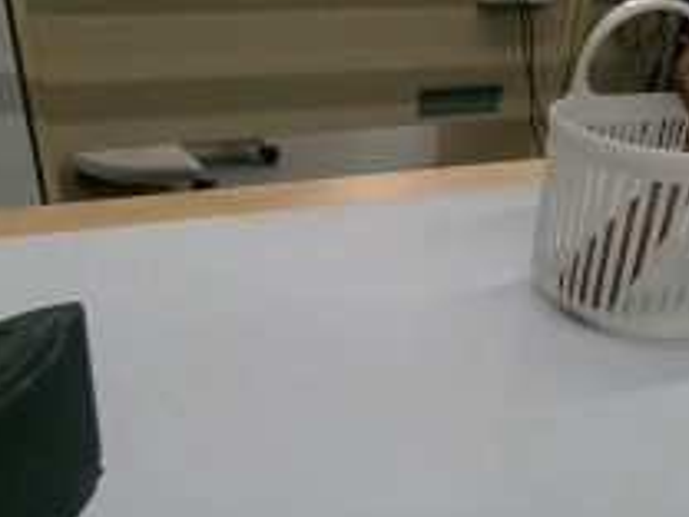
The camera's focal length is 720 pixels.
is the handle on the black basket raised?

The handle is raised, but the basket is white, not black.

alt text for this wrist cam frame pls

A pale tabletop with a slatted basket at the right and a dark object poking in at the lower left.

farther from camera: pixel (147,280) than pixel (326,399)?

yes

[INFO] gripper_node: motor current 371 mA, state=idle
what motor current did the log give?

371 mA

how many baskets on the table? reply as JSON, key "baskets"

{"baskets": 1}

